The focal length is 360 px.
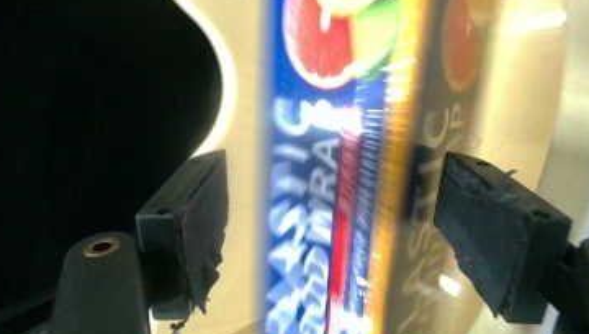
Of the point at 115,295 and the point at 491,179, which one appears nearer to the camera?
the point at 115,295

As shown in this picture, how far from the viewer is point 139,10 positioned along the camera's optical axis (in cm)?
20.5

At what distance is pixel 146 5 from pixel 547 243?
0.723 ft

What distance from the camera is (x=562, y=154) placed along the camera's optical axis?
0.192 metres

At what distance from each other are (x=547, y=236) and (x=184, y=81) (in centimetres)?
20.4

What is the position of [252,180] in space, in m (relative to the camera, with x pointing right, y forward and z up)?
(-0.026, 0.224, -0.009)

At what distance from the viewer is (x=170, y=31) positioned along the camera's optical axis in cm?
21.0

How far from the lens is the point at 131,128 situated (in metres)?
0.224

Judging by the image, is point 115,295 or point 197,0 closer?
point 115,295

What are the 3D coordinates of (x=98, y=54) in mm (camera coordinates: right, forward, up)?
(-115, 208, 66)

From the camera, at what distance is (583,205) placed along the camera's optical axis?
186 mm

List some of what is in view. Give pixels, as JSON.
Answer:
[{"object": "box", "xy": [319, 112]}]

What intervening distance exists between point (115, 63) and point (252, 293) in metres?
0.170

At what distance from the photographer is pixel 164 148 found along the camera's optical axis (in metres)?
0.231

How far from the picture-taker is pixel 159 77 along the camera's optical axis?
0.217 meters

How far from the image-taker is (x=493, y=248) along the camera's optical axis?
7.7cm
